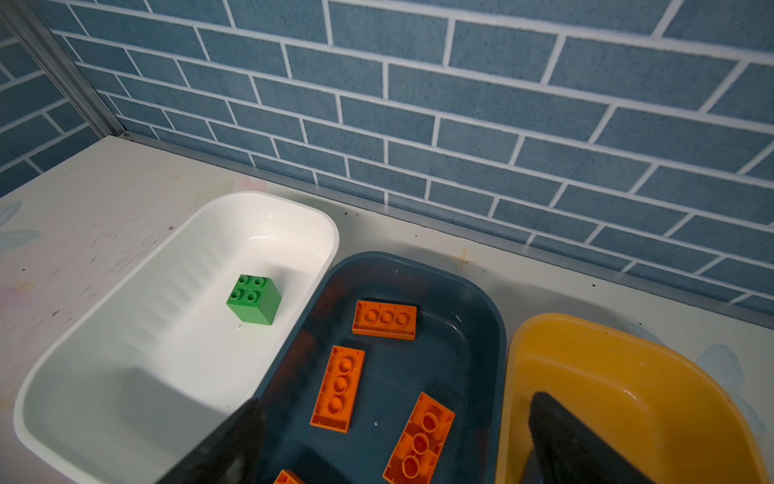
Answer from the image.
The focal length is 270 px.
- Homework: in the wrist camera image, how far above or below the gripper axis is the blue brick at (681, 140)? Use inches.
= up 2.5
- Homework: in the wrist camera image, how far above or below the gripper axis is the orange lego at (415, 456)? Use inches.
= down 5.6
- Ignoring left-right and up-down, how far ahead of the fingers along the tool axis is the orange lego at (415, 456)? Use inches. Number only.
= 2.4
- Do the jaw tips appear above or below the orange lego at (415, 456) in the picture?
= above
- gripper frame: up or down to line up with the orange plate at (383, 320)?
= down
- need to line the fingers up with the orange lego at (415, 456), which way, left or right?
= right
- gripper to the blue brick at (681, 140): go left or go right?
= right
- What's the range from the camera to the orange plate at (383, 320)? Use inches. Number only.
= 11.2
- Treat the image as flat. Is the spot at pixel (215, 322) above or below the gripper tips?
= above
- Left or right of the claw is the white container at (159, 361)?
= left
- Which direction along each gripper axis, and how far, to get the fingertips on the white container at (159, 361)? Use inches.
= left 8.9, down 4.8, forward 5.3
